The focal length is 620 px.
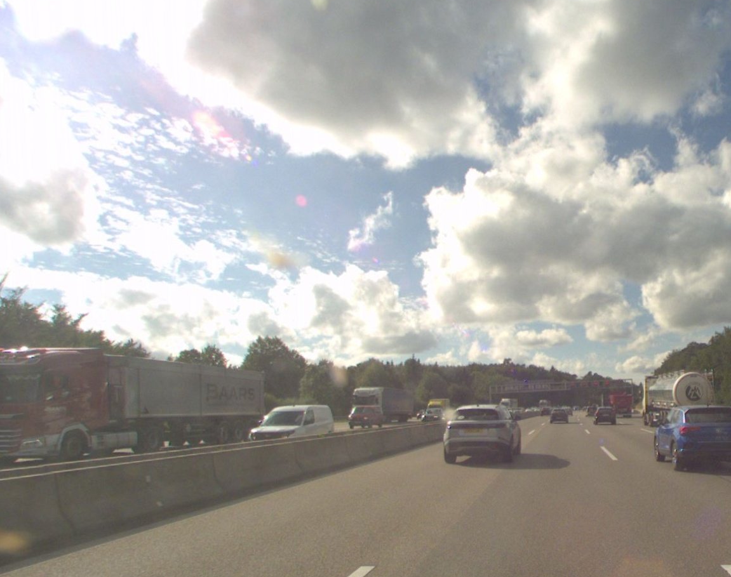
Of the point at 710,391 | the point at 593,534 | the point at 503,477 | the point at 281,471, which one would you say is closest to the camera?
the point at 593,534

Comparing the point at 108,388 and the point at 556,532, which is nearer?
the point at 556,532

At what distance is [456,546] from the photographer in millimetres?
6440

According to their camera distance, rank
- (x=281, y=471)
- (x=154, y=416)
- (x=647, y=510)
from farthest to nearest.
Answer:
1. (x=154, y=416)
2. (x=281, y=471)
3. (x=647, y=510)

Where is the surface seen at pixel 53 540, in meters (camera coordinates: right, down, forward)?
(-3.60, 3.06, 8.42)

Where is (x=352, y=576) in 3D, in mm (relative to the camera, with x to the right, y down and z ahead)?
(-129, 2552, 5507)

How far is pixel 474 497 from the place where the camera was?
10.0 m

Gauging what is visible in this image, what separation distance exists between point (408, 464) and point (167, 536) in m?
9.71

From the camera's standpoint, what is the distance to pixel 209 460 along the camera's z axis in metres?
12.2

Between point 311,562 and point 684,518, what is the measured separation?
15.6 ft

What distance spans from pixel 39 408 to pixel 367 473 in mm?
12667

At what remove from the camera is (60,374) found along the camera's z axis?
931 inches

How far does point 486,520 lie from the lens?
25.7 feet

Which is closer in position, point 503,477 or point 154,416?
point 503,477

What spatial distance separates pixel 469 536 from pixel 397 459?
40.2ft

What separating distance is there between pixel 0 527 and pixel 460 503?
5617 millimetres

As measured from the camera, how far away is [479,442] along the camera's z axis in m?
14.7

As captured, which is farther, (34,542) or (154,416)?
(154,416)

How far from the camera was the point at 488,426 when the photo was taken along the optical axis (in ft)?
48.3

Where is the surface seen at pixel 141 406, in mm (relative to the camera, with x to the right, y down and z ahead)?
(-8163, 4698, 26893)

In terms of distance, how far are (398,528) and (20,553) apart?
4.06 metres

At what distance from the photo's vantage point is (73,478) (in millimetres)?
9241

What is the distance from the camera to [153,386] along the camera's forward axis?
2760cm
